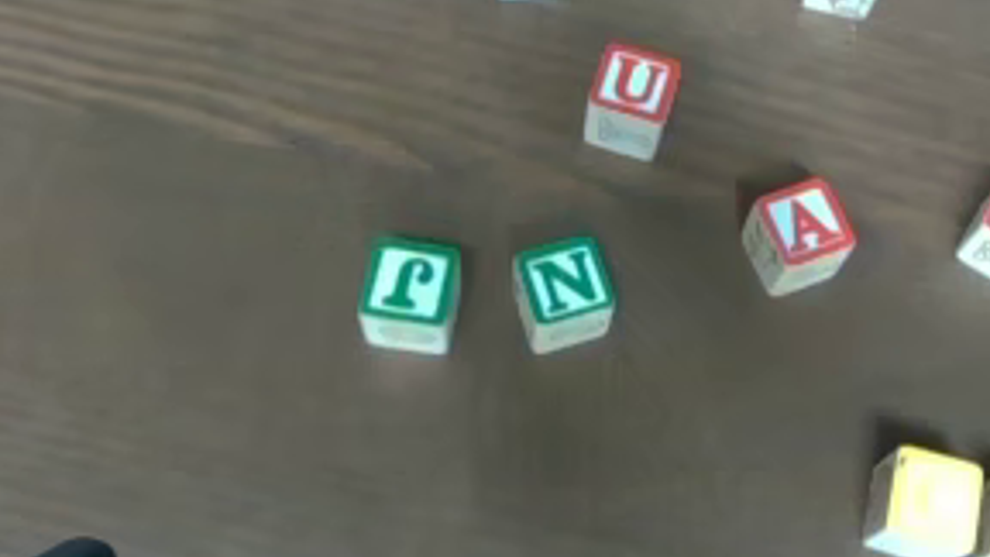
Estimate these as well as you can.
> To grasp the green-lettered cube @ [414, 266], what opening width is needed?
0.032 metres, roughly.
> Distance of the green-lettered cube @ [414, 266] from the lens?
Roughly 0.388 metres.
